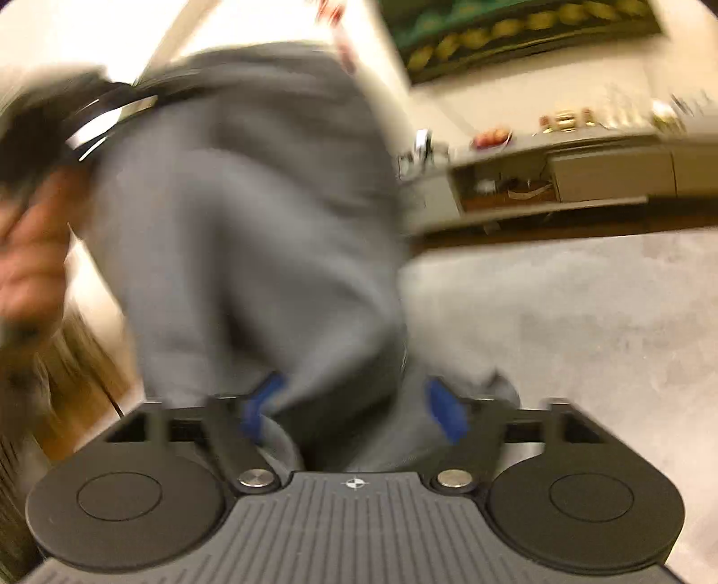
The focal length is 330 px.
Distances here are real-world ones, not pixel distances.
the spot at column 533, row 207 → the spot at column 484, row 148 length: 1.3ft
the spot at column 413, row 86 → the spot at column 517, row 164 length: 2.3ft
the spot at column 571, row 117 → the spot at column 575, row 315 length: 5.0ft
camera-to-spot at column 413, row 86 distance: 5.0ft
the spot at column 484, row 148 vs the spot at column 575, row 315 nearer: The spot at column 575, row 315
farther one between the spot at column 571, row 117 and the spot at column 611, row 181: The spot at column 571, row 117
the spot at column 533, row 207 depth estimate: 4.5ft
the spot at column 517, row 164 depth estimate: 4.7ft
